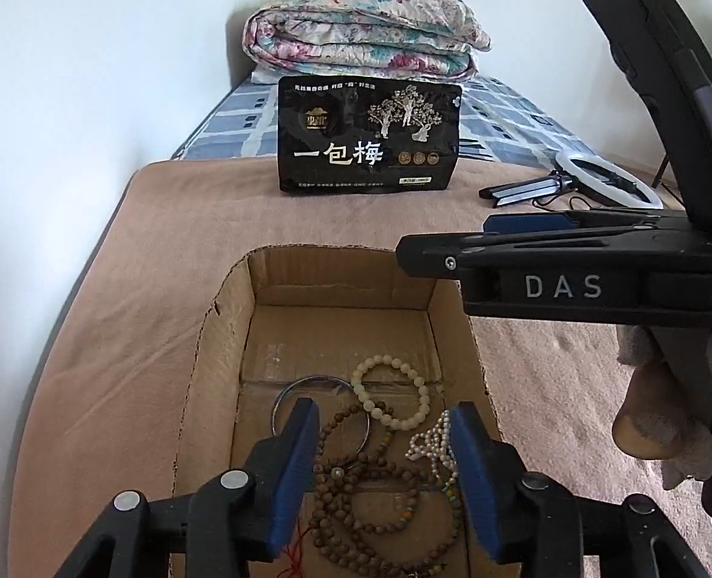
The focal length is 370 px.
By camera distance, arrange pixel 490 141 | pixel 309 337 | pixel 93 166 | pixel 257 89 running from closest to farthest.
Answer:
1. pixel 309 337
2. pixel 93 166
3. pixel 490 141
4. pixel 257 89

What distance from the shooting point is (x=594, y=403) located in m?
0.264

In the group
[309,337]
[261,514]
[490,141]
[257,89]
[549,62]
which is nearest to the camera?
[261,514]

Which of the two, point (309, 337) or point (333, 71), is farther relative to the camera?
point (333, 71)

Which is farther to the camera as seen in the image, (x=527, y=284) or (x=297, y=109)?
(x=297, y=109)

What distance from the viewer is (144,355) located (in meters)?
0.277

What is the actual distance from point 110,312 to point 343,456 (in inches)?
10.39

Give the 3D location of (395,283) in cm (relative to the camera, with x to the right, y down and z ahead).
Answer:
(3.3, -0.4, 30.8)

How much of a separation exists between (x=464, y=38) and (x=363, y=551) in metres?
1.201

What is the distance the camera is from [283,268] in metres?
0.299

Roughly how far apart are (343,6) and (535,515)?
3.702ft

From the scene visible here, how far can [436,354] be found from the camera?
291 millimetres

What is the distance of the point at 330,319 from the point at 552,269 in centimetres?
23.9

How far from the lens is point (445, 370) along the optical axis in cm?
27.2

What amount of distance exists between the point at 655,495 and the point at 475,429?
0.880 ft

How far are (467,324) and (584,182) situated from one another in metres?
0.497

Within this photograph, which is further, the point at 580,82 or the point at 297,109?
the point at 580,82

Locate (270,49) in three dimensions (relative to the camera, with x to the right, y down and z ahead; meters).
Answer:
(-0.253, -0.686, 0.881)

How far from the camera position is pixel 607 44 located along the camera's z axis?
1215mm

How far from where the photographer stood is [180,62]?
0.579 meters

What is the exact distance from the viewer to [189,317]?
0.310 meters

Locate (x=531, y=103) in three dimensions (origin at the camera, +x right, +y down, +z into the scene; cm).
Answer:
(60.4, -67.1, 108.9)

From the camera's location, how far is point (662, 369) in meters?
0.097
